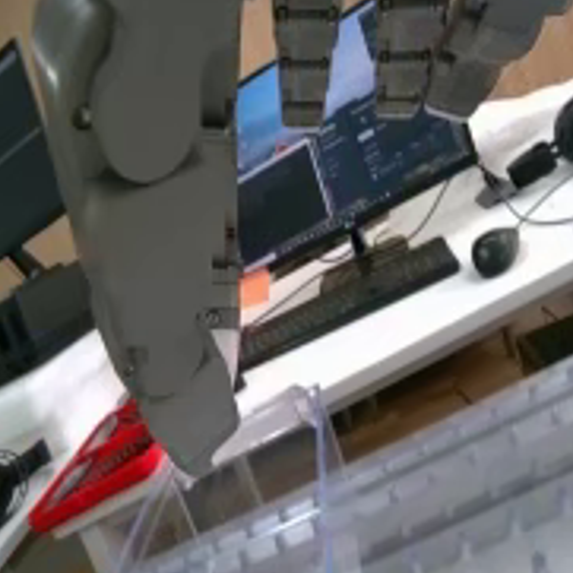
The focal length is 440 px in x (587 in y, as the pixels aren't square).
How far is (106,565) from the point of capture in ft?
2.046

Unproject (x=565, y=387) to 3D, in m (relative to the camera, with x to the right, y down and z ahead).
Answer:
(0.169, 0.046, 0.265)

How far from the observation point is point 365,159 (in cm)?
91.0

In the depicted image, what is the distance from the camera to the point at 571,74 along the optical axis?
2.302 meters

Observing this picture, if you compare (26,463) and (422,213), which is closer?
(26,463)

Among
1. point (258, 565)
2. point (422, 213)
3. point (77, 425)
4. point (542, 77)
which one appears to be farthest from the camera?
point (542, 77)

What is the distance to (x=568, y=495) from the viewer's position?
0.206 meters

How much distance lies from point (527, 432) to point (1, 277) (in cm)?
297.9

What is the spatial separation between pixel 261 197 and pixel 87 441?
20.20 inches

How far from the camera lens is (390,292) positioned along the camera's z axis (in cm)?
72.5

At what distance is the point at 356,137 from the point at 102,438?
26.37 inches

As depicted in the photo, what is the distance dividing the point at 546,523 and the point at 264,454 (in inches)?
5.97

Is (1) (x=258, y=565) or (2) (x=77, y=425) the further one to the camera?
(2) (x=77, y=425)

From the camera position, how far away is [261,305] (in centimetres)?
113.2

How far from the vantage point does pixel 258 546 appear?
0.271 m

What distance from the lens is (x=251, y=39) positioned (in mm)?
2522

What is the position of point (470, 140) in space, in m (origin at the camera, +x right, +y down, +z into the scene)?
(0.364, -0.218, 0.859)

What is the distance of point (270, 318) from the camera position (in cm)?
100.9

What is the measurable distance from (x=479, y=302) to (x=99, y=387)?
34.67 inches

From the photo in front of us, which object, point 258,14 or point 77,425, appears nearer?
point 77,425

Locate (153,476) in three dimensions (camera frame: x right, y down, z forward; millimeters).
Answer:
(-187, 201, 609)

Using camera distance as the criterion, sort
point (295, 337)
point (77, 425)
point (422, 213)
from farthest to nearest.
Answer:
point (422, 213) → point (77, 425) → point (295, 337)

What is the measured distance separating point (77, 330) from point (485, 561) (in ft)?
3.501
